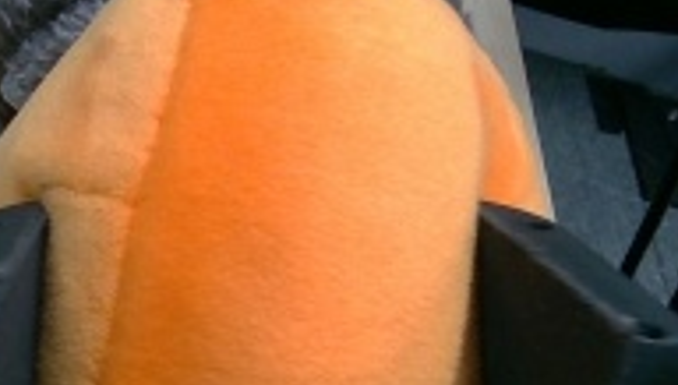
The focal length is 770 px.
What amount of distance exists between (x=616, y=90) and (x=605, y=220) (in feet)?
1.157

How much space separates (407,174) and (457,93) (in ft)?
0.043

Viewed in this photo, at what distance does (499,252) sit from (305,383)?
1.15 inches

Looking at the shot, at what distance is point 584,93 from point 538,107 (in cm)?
11.8

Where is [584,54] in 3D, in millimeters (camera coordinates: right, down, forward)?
(436, -251, 1518)

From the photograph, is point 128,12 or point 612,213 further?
point 612,213

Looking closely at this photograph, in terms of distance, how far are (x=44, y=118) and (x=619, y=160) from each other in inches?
55.55

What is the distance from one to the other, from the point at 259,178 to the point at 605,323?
0.124 ft

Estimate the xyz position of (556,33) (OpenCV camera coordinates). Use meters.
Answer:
(0.381, -0.287, 1.494)

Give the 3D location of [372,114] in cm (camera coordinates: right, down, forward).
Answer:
(0.3, -0.9, 8.8)

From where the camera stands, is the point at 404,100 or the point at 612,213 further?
the point at 612,213

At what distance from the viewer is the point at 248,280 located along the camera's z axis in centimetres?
8.2

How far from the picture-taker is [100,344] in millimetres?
81

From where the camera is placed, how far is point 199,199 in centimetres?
8.4

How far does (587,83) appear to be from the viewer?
1554mm

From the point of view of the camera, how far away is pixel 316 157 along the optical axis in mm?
85

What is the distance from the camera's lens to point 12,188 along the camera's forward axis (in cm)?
9.3

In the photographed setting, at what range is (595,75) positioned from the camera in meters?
1.577

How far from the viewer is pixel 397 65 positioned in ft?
0.298

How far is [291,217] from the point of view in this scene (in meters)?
0.087

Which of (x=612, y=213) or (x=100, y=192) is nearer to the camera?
(x=100, y=192)
